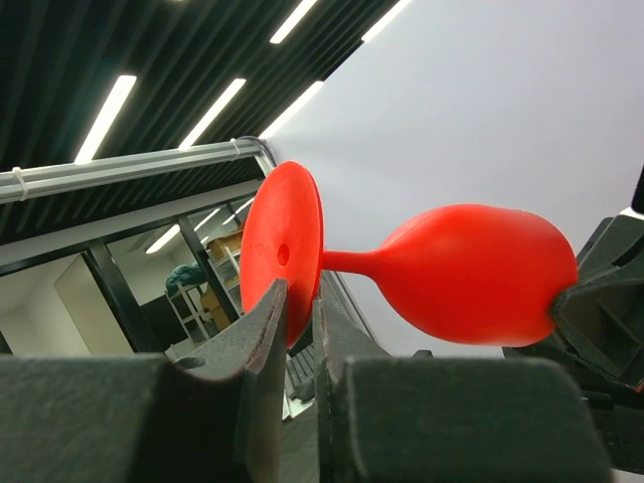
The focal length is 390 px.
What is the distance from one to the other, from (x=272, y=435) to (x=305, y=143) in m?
0.789

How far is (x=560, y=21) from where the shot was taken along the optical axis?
1.746ft

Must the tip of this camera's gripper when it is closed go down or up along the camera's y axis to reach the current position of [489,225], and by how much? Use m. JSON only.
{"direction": "up", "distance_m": 0.026}

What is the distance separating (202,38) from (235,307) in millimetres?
2914

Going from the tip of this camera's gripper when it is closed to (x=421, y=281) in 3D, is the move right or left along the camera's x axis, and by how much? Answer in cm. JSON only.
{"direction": "right", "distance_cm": 5.3}

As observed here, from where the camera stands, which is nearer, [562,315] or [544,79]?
[562,315]

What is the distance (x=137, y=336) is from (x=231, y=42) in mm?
2860

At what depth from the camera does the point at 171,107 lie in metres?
2.729

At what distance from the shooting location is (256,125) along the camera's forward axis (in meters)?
3.814

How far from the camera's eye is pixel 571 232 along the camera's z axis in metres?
0.606

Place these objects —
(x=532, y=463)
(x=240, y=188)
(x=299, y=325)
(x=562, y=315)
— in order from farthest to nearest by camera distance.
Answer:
(x=240, y=188) > (x=562, y=315) > (x=299, y=325) > (x=532, y=463)

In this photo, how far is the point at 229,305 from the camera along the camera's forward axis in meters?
4.426

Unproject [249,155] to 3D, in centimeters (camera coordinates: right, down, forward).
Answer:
(-15.4, -18.5, 86.4)

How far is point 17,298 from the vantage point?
12.871 ft

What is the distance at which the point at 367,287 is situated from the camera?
33.71 inches

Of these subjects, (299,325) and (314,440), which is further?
(314,440)

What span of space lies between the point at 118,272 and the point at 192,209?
42.97 inches

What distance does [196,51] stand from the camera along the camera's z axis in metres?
2.330

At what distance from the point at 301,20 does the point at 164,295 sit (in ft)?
10.420

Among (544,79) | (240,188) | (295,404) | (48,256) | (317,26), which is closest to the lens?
(544,79)

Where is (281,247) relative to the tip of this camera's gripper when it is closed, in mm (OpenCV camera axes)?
(-9, -16, 9)

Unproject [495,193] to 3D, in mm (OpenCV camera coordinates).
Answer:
(296, -76, 652)

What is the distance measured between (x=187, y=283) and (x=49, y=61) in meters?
2.974

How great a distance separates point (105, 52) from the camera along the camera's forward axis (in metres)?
1.966

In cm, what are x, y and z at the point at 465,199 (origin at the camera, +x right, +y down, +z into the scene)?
(25.6, -6.9, 68.4)

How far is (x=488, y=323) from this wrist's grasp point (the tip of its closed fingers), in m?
0.104
